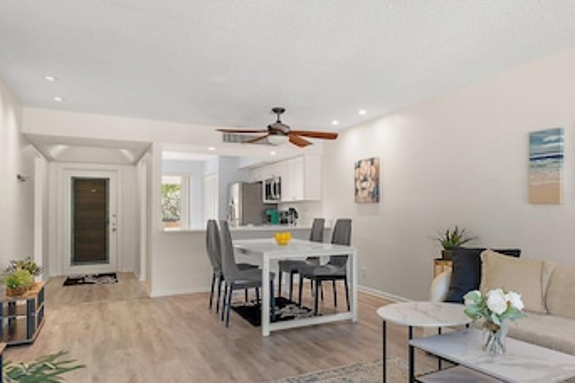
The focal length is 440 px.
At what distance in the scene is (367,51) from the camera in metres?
3.76

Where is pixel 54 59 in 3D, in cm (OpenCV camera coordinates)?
(-191, -110, 447)

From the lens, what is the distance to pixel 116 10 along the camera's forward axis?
11.1ft

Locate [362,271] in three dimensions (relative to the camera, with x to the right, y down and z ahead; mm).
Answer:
(1124, 1180, 6379)

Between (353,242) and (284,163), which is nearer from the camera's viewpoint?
(353,242)

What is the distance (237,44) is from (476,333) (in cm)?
284

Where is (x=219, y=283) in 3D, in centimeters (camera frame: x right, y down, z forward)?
(-78, 114, 567)

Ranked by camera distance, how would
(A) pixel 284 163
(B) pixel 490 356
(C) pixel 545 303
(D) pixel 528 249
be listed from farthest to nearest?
(A) pixel 284 163
(D) pixel 528 249
(C) pixel 545 303
(B) pixel 490 356

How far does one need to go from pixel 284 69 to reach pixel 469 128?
1946mm

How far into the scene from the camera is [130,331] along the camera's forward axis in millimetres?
4690

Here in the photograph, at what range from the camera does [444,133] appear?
4.82 metres

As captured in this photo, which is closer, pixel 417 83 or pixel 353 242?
pixel 417 83

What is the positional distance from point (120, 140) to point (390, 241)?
154 inches

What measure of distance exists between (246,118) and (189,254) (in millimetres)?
2150

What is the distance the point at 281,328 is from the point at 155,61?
2660 mm

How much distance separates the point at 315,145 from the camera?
7503 mm

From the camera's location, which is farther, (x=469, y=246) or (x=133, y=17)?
(x=469, y=246)

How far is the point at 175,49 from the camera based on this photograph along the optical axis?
4021mm

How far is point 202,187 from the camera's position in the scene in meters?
10.4

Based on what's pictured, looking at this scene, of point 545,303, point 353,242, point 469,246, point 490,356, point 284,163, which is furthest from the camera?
point 284,163

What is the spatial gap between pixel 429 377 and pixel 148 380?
6.57ft

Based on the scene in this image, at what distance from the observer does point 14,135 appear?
5.84m

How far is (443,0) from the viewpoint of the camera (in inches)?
110
